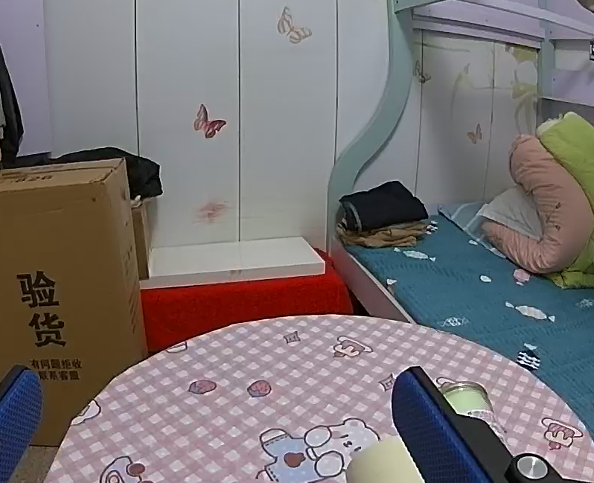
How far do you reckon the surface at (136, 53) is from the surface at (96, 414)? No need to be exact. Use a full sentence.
The vector from the surface at (136, 53) to the surface at (96, 414) has a length of 147 cm.

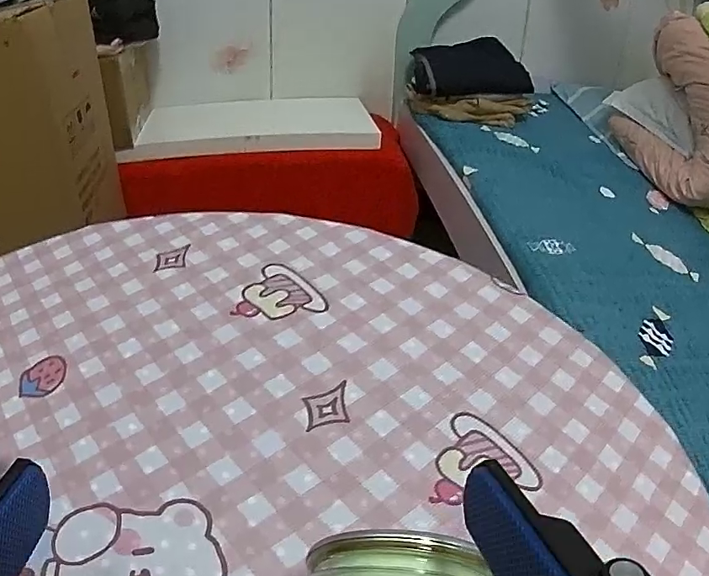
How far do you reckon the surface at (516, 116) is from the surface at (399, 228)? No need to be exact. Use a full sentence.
The vector from the surface at (516, 116) to the surface at (399, 228) has a length of 48 cm.

